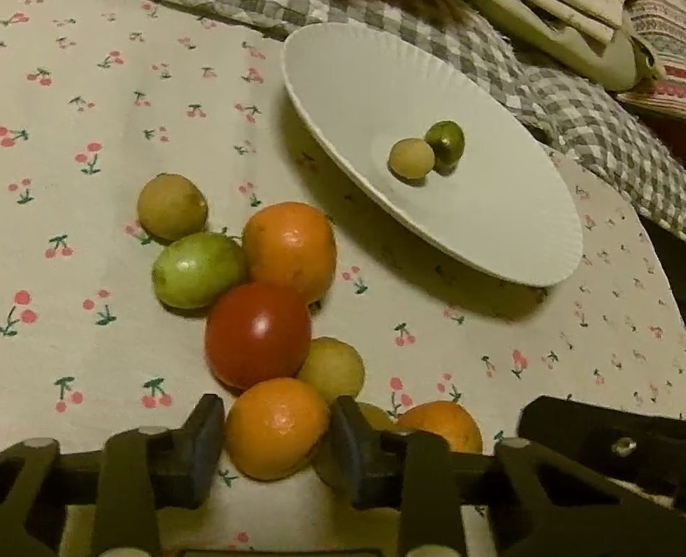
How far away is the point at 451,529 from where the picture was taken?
7.0 cm

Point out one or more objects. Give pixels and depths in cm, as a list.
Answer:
- small tan fruit (410,159): 29.3 cm
- green fruit (198,270): 17.7 cm
- white ribbed plate (511,227): 31.1 cm
- red tomato (258,334): 16.7 cm

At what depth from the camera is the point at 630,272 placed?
0.404m

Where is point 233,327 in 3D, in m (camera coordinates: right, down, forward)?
(-0.035, 0.016, 0.167)

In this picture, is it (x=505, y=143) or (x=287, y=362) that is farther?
(x=505, y=143)

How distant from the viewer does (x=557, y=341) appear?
29.7 cm

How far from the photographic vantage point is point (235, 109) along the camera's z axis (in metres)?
0.269

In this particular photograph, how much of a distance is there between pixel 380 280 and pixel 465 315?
0.051m

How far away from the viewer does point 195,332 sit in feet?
0.603

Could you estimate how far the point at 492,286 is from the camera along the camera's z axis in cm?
29.3

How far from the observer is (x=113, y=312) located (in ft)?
0.562

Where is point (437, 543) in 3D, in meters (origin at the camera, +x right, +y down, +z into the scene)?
(0.014, 0.037, 0.066)

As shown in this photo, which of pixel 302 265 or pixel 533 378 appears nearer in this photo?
pixel 302 265

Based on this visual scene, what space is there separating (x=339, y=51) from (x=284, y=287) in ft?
0.652

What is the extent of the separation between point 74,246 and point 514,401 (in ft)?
0.696

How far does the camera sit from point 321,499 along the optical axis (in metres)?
0.171

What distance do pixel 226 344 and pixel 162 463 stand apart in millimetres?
69

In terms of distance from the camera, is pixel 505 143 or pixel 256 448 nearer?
pixel 256 448
